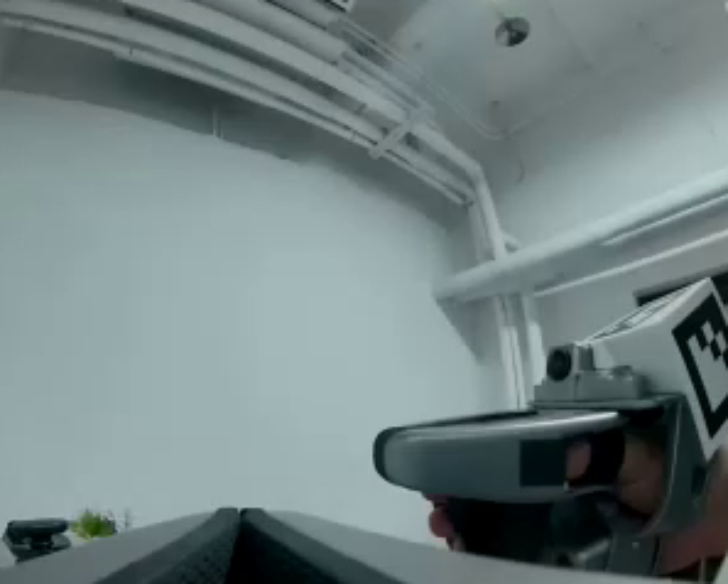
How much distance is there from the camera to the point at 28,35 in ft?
3.729

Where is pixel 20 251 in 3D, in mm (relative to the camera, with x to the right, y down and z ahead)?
(-1194, -182, 942)

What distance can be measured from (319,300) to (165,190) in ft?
3.047

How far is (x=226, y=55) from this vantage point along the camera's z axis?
1435 millimetres

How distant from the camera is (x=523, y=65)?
2532mm

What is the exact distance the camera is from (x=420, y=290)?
2.577 meters

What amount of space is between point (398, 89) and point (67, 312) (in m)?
2.064

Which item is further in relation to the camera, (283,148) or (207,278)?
(283,148)

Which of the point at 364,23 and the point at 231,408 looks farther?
the point at 364,23

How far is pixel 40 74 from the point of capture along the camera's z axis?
1148 millimetres

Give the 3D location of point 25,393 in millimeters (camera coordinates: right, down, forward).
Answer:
(-1080, 328, 835)

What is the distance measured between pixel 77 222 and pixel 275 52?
3.762 ft

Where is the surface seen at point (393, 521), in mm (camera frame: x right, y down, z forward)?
(224, 1223, 1851)

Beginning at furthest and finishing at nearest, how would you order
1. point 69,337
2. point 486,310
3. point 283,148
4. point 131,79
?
1. point 486,310
2. point 283,148
3. point 131,79
4. point 69,337

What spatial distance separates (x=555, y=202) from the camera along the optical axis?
2560mm

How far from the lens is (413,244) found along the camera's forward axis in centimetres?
268.1

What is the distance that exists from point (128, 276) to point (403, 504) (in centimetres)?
184.3

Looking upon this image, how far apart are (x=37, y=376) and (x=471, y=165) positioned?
2718mm

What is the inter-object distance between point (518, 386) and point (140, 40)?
2836mm

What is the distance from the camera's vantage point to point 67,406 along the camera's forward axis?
92.7cm

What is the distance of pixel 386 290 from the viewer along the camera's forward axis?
230.5cm

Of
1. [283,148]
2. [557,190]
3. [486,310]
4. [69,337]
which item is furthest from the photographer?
[486,310]
